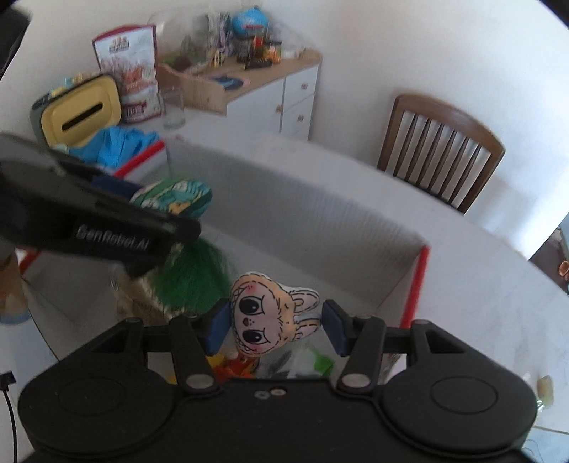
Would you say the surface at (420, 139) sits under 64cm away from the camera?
No
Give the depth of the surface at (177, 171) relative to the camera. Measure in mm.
276mm.
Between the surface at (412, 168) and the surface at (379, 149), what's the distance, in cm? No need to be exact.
Best guess: 17cm.
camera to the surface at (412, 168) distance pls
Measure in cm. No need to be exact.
It's about 90cm away.
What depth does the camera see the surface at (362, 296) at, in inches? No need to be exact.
10in.
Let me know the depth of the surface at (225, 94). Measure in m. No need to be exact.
0.50m, roughly.
